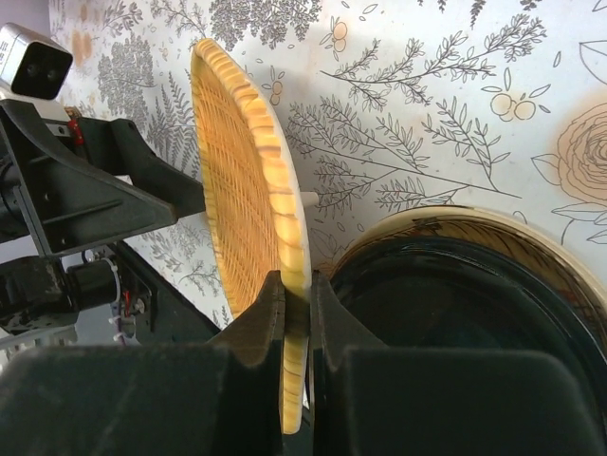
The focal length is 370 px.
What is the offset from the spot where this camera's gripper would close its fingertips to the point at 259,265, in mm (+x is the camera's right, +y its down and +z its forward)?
(-24, 0, 65)

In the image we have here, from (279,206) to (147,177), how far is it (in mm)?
251

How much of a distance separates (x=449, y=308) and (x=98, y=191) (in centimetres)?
22.0

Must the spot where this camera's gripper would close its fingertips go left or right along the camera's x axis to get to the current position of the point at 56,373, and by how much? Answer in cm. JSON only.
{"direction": "left", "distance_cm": 2.0}

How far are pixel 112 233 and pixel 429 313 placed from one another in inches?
7.99

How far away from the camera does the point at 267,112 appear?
13.2cm

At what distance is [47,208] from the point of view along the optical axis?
23.6cm

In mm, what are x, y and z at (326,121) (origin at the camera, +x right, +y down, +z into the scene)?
(15, -71, 237)

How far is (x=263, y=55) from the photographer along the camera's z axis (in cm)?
26.6

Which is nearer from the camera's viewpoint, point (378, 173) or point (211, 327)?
point (378, 173)

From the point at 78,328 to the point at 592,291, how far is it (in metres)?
0.855

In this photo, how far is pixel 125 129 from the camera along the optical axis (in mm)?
328

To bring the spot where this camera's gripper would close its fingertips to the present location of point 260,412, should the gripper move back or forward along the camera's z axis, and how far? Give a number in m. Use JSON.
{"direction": "back", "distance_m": 0.094}

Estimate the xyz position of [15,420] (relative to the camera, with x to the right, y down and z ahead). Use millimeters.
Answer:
(-24, 15, 30)

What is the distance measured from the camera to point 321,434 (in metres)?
0.067

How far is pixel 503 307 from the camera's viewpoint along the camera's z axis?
0.157 metres

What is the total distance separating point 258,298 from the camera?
11.1 cm

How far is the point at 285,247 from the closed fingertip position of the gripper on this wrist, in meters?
0.032

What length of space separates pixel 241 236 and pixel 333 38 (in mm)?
133

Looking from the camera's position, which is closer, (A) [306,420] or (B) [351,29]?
(B) [351,29]

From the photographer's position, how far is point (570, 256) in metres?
0.142

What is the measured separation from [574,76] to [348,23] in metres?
0.121

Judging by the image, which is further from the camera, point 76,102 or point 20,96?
point 76,102

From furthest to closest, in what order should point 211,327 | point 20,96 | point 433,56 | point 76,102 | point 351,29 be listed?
point 76,102
point 211,327
point 20,96
point 351,29
point 433,56

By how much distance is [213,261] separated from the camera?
13.95 inches

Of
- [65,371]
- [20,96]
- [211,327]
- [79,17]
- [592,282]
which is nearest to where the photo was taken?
[65,371]

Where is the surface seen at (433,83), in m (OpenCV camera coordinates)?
(0.066, -0.075, 0.187)
